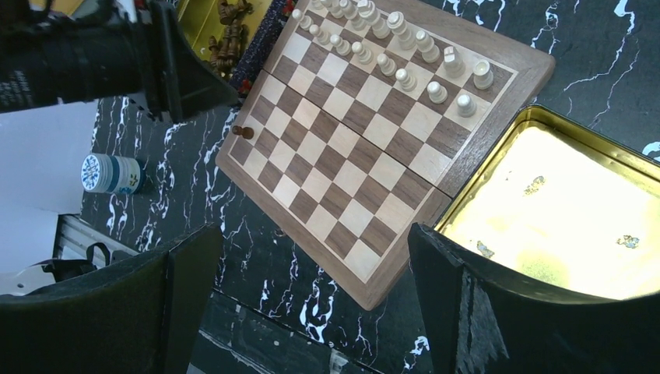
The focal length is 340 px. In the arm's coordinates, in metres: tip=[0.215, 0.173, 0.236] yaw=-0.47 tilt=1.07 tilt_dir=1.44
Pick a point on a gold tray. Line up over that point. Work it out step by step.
Gold tray: at (553, 210)
Spot straight below the gripper: (435, 226)
Gap right in the picture ≈ 0.101 m
Gap up in the picture ≈ 0.012 m
Picture right, in the arm's axes = (cos(yaw), sin(yaw)) = (cos(-0.47), sin(-0.47)) = (0.892, -0.453)
Picture up, in the arm's axes = (-sin(yaw), cos(yaw)) = (0.453, 0.892)
Move = gap right · picture right + gap up · picture up = 0.101 · (0.892, -0.453) + 0.012 · (0.453, 0.892) = (0.096, -0.035) m
Target = tip + move = (0.215, 0.173) + (0.096, -0.035) = (0.311, 0.138) m
Length of the move = √(0.096² + (-0.035)²) = 0.102 m
Lined up before the move (within 0.02 m)? 0.102 ≥ 0.02, so no
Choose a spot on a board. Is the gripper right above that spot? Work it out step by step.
Board: at (356, 163)
Spot straight below the gripper: (435, 226)
Gap right in the picture ≈ -0.073 m
Gap up in the picture ≈ 0.067 m
Picture right, in the arm's axes = (cos(yaw), sin(yaw)) = (cos(-0.47), sin(-0.47)) = (0.892, -0.453)
Picture up, in the arm's axes = (-sin(yaw), cos(yaw)) = (0.453, 0.892)
Move = gap right · picture right + gap up · picture up = -0.073 · (0.892, -0.453) + 0.067 · (0.453, 0.892) = (-0.035, 0.093) m
Target = tip + move = (0.215, 0.173) + (-0.035, 0.093) = (0.180, 0.266) m
Length of the move = √((-0.035)² + 0.093²) = 0.099 m
Lined up (within 0.02 m)? 0.099 ≥ 0.02, so no
